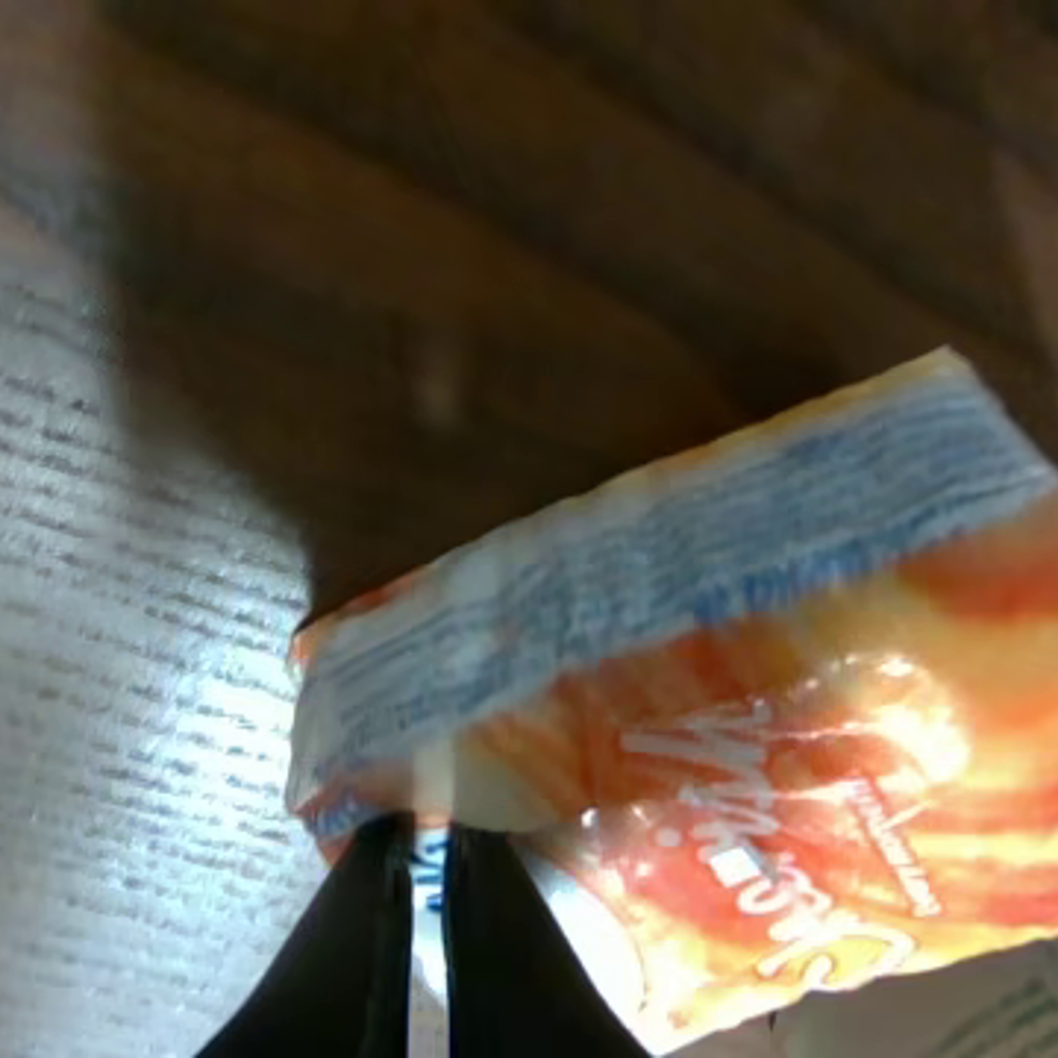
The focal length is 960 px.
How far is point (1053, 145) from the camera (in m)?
0.093
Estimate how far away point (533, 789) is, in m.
0.083
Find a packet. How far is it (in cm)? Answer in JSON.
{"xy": [753, 680], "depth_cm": 7.8}
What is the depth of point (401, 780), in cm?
8.4
